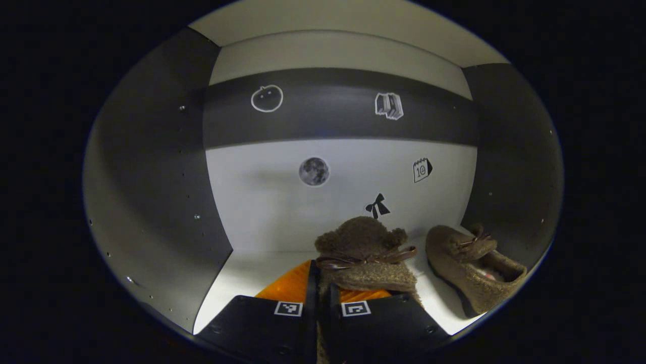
The range offset of the white shelf at (241, 282) beyond the fuzzy brown slipper at (365, 253) is 2.6 in.
The range offset of the point at (316, 211) beyond the point at (406, 283) is 6.1 in.
The range offset of the point at (239, 132) beyond the point at (398, 266) is 3.8 in.
From the white shelf at (241, 282) to the fuzzy brown slipper at (365, 253) it is 7.8 in.
The distance from the camera to the back panel at (343, 192) is 9.0 in.
